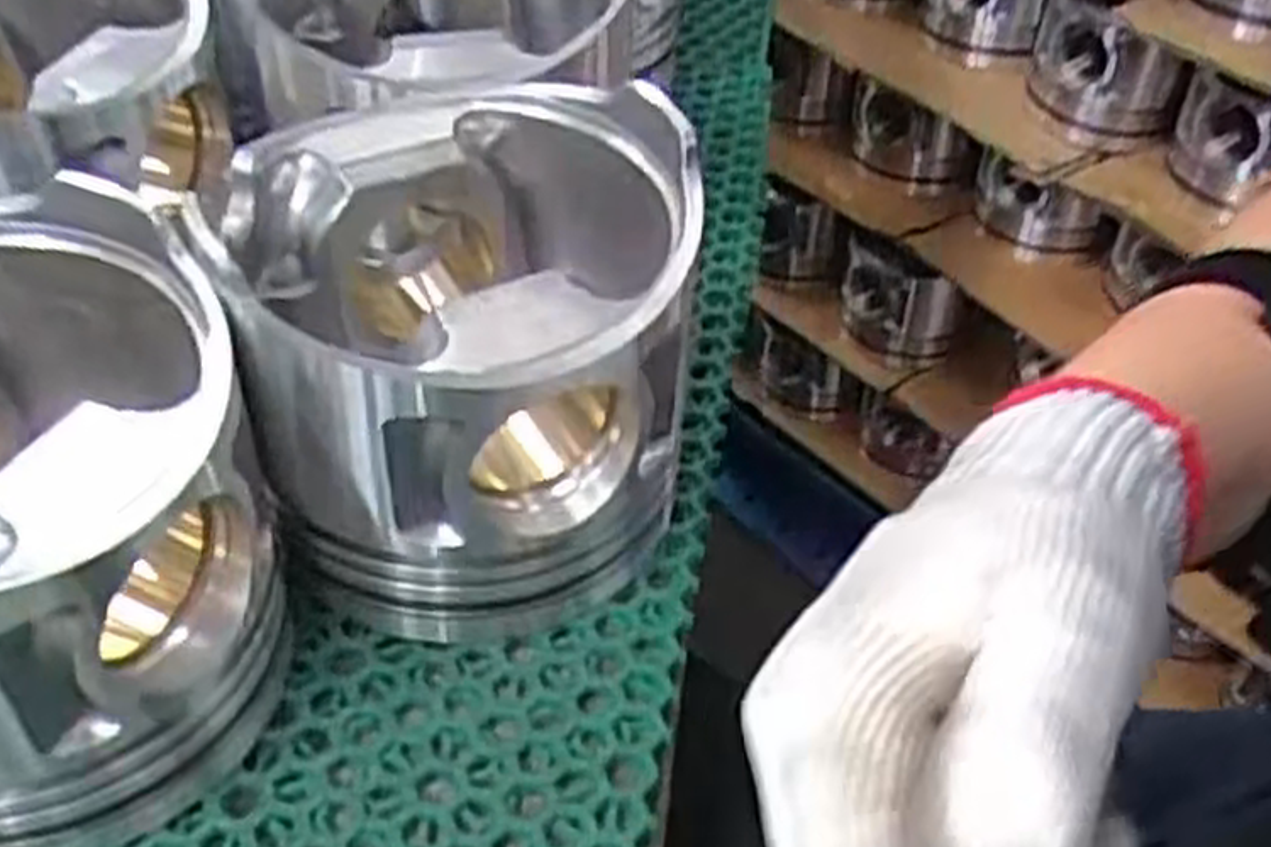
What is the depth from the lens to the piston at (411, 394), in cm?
31.5
